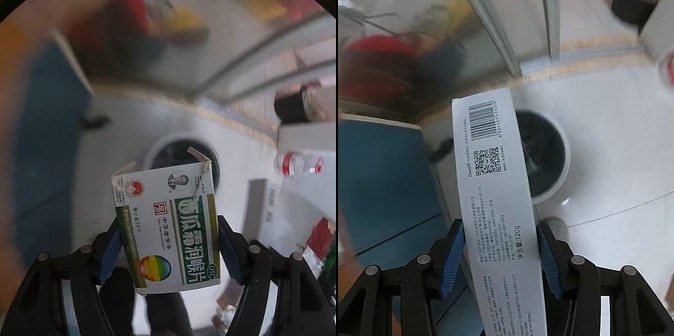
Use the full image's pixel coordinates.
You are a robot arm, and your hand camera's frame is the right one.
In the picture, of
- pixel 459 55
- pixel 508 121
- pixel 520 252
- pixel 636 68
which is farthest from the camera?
pixel 636 68

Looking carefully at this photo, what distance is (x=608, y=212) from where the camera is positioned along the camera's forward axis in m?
0.634

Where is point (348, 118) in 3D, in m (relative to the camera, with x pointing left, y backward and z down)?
(0.420, -0.341, -0.142)

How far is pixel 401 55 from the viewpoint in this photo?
0.371m

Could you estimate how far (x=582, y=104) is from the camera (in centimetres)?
63.7

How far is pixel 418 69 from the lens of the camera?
0.470m

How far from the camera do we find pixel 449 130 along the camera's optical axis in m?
0.756

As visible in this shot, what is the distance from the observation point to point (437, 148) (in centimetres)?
76.0

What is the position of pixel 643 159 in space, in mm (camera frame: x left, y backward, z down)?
(-562, -589, -41)

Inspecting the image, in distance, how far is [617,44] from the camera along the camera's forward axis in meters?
0.571

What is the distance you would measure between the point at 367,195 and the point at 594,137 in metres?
0.768

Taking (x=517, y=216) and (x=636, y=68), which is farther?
(x=636, y=68)

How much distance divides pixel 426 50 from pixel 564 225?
0.765 m

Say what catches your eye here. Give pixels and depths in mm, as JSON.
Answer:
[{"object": "long grey toothpaste box", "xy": [498, 214], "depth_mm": 110}, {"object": "pale tiled floor", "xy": [614, 154], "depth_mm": 619}, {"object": "round white-rimmed bin", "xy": [549, 160], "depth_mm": 562}, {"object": "blue panel", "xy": [383, 178], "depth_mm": 443}]

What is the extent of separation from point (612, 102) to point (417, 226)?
85.1 cm

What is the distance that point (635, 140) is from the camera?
59.4 centimetres

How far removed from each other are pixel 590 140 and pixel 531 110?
13.43 inches

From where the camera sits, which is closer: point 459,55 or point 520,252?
point 520,252
